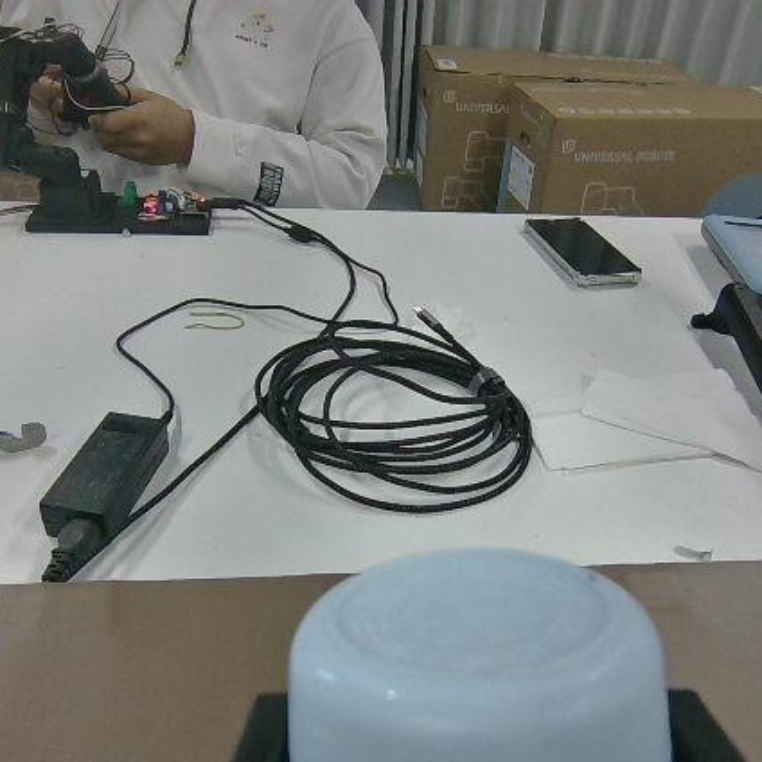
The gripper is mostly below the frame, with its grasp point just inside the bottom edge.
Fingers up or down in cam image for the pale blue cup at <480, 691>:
up
